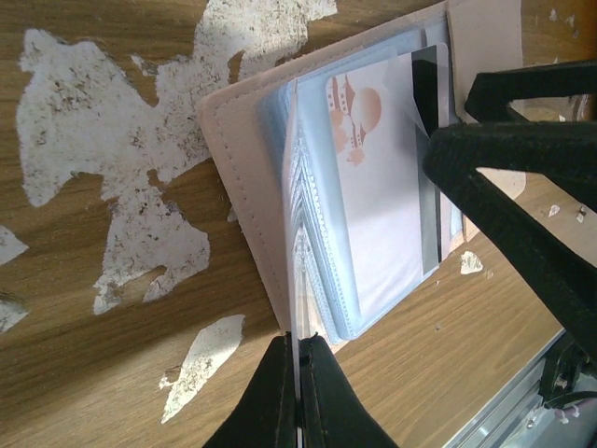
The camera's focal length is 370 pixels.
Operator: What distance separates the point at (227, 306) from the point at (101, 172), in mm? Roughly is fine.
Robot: approximately 52 millimetres
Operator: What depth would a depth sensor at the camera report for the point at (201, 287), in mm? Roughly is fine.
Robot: approximately 103 millimetres
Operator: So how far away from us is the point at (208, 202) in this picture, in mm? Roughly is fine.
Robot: approximately 98 millimetres
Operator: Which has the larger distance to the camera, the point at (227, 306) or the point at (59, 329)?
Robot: the point at (227, 306)
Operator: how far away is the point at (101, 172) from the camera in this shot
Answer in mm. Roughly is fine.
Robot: approximately 81 millimetres
